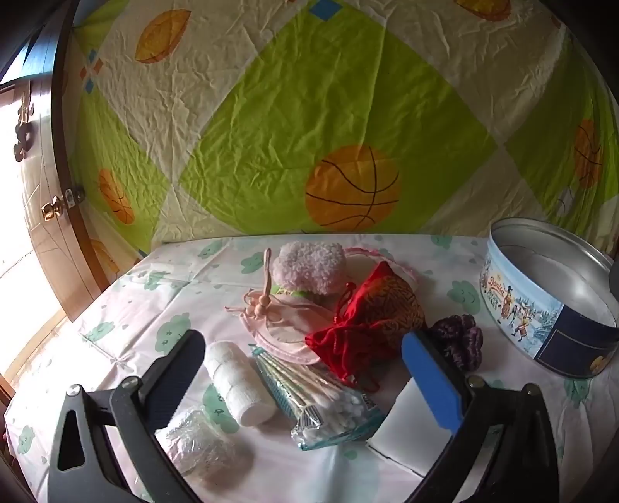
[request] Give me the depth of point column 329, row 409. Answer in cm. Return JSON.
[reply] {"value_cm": 12.1}
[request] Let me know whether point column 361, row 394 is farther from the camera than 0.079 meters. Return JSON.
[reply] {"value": true}
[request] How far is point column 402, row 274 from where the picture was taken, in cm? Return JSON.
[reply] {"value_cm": 25.5}
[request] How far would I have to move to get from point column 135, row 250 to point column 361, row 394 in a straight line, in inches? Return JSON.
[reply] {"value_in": 26.3}
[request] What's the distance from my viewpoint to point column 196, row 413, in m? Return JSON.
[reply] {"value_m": 0.150}
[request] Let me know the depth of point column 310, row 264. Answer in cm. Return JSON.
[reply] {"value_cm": 21.4}
